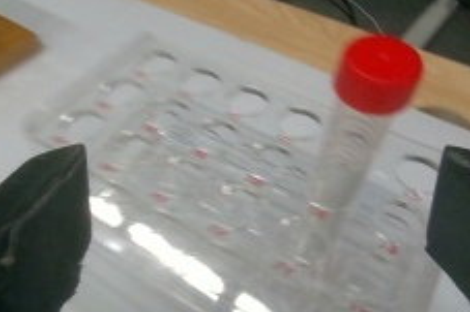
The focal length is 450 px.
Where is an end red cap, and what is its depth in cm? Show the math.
Pixel: (382, 69)
Opposite edges: (344, 58), (413, 90)
Span in pixels = √((413 - 344)² + (90 - 58)²) = 76 px
Real span ≈ 1.9 cm
Depth = focal length · real span / span in pixels = 450 · 1.9 / 76 = 11.2 cm
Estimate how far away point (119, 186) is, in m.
0.161
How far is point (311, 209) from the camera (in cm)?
15.3
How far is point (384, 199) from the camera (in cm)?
15.3
